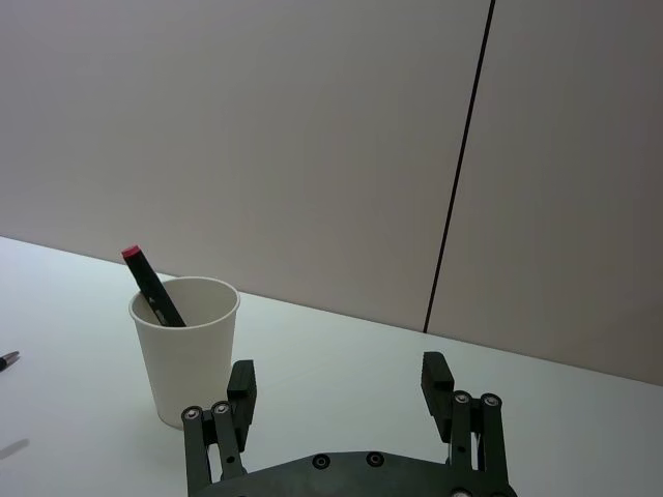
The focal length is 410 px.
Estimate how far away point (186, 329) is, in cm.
30.0
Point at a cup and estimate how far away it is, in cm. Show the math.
Location: (188, 353)
Edge pixels: (145, 363), (233, 338)
Size in pixels = sqrt((233 - 145)^2 + (363 - 338)^2) = 91 px
Actual size: about 7.0 cm
Distance = focal length * actual size / size in pixels = 410 * 7.0 / 91 = 31.5 cm
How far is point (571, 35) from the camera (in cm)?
36.8
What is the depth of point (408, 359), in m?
0.470
